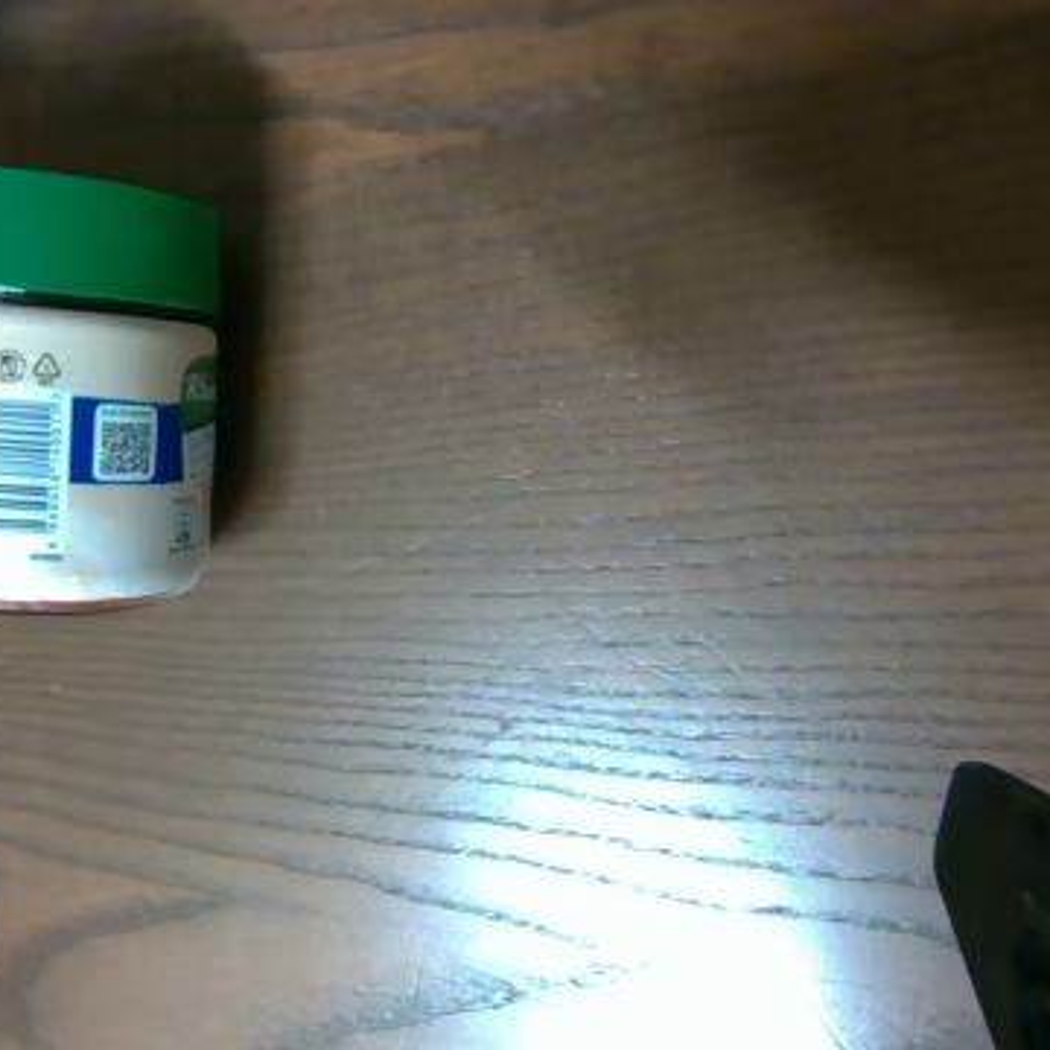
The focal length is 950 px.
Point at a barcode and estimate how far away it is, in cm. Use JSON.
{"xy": [27, 421], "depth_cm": 17.7}
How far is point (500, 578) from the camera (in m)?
0.212
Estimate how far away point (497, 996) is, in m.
0.224
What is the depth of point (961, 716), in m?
0.181
